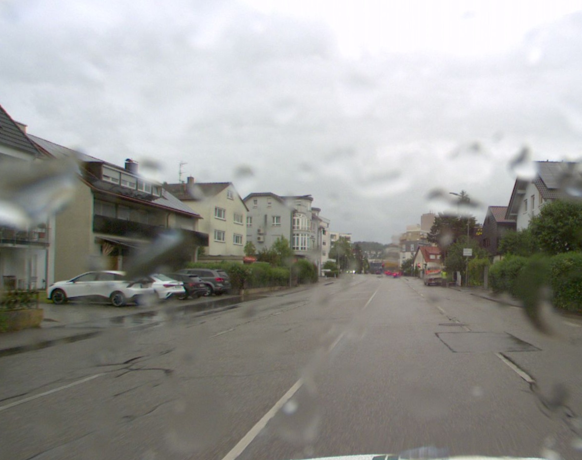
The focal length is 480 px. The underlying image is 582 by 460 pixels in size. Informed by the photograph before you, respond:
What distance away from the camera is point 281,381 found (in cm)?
693

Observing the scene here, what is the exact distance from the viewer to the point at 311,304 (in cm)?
2278

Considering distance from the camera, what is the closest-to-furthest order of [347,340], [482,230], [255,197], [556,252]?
1. [347,340]
2. [556,252]
3. [482,230]
4. [255,197]

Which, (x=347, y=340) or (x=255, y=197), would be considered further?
(x=255, y=197)

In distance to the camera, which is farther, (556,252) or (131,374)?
(556,252)

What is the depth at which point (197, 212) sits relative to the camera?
59.1m

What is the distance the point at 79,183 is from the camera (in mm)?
37205

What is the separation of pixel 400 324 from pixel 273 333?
147 inches

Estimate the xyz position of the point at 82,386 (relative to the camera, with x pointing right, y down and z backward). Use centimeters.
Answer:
(-277, 218, -734)

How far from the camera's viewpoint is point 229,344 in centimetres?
1096

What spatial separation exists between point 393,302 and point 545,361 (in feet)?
52.0

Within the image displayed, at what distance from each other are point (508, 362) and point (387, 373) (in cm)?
216

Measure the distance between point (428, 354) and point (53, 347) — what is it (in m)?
8.40

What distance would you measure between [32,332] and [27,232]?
2244 centimetres

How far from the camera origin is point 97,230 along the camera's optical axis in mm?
37448

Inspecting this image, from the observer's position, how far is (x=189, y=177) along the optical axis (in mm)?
62922

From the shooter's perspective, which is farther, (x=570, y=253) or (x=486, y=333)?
(x=570, y=253)

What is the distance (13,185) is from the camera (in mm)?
34485

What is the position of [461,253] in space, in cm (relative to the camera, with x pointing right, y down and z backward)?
(1819, 236, -4802)

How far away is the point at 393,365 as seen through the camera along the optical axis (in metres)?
7.51

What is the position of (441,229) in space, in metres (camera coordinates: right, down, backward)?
(23.57, -0.24, -71.37)

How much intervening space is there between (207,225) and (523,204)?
3506cm

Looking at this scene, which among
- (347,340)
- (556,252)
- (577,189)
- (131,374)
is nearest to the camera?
(131,374)
